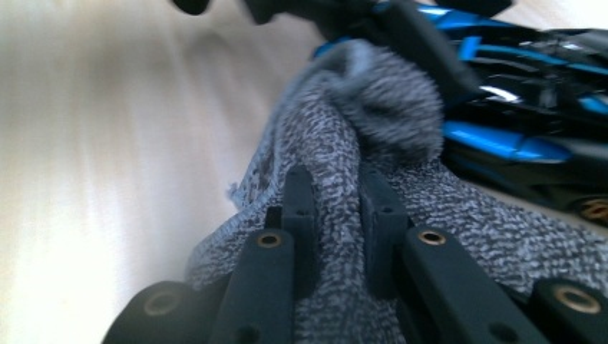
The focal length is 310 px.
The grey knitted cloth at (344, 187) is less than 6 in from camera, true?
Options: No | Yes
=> Yes
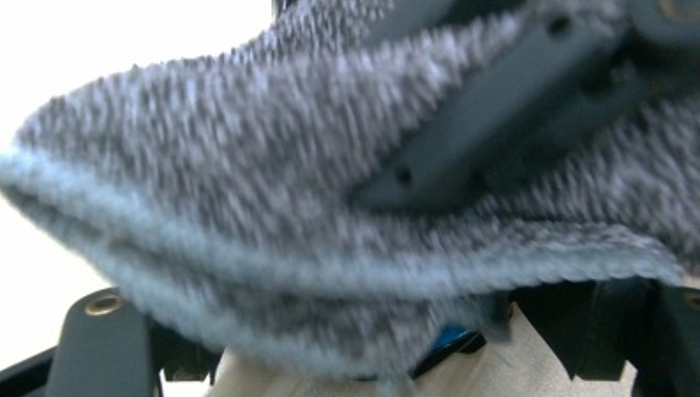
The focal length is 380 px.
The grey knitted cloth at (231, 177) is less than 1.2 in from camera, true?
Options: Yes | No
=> No
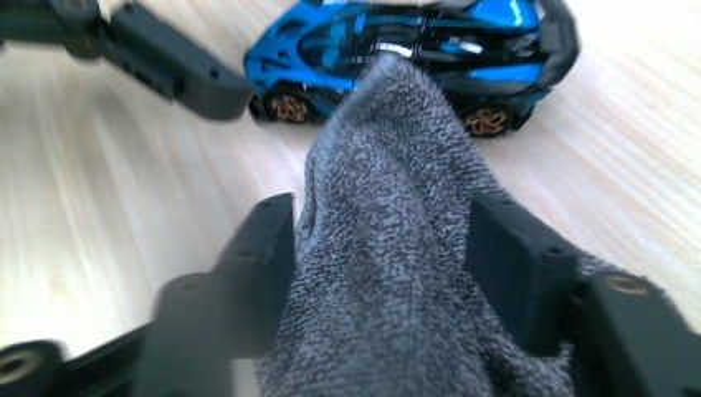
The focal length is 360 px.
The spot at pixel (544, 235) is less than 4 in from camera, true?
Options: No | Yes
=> Yes
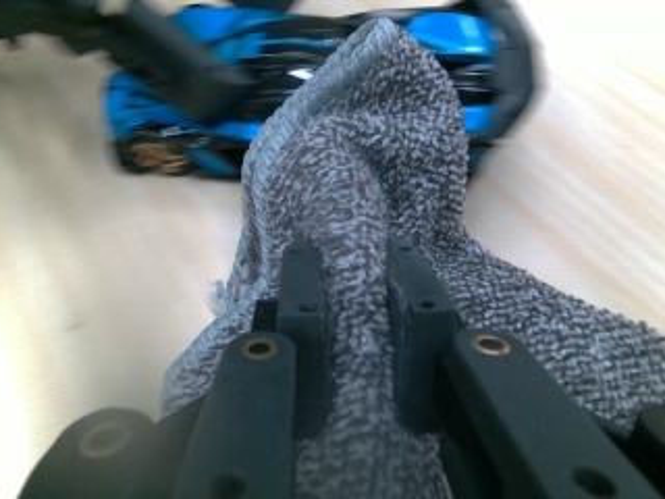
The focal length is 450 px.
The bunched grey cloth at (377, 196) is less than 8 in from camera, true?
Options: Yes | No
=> Yes
